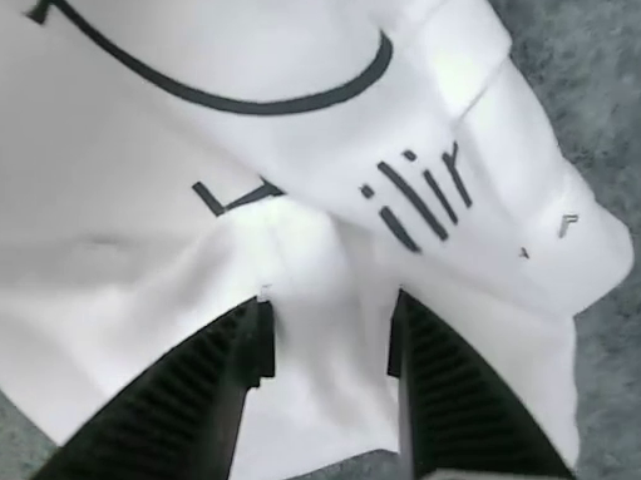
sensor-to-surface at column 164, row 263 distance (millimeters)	135
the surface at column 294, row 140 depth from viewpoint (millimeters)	114
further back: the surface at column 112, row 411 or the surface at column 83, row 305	surface at column 83, row 305
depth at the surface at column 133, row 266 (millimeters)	136
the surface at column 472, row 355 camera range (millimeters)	111
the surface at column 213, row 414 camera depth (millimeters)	96
